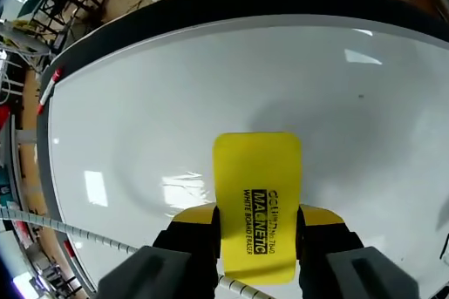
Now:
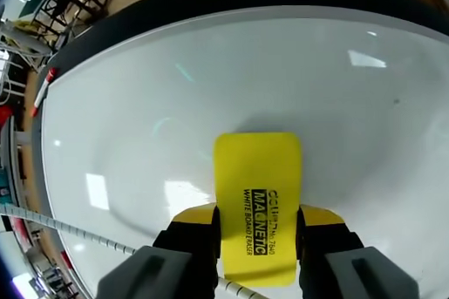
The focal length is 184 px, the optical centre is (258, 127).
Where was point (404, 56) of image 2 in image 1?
[396, 58]
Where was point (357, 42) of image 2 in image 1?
[351, 45]
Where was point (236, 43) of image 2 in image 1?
[236, 49]
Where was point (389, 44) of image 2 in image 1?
[381, 47]
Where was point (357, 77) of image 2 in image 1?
[349, 79]
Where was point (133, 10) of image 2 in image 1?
[137, 16]
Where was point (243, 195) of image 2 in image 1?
moved
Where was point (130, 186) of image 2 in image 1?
[134, 185]
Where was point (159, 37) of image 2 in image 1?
[163, 43]
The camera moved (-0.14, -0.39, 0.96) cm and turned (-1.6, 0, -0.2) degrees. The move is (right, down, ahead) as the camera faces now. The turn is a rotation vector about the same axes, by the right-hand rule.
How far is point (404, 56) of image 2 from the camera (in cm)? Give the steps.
Same point in image 1: (396, 58)
Lens distortion: too large to triangulate
Depth ≈ 12.7 cm
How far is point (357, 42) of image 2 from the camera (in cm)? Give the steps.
Same point in image 1: (351, 45)
Lens distortion: too large to triangulate
Depth ≈ 13.0 cm
